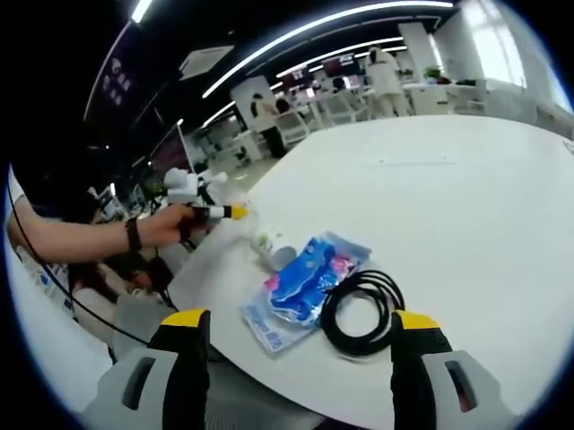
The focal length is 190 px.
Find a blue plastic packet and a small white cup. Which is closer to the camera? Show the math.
Blue plastic packet: at (283, 313), depth ≈ 24.1 cm
Small white cup: at (267, 242), depth ≈ 33.8 cm
Depths: 24.1 < 33.8
Answer: blue plastic packet
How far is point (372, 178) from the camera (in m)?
0.462
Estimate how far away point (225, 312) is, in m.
0.323
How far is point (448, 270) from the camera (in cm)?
20.4
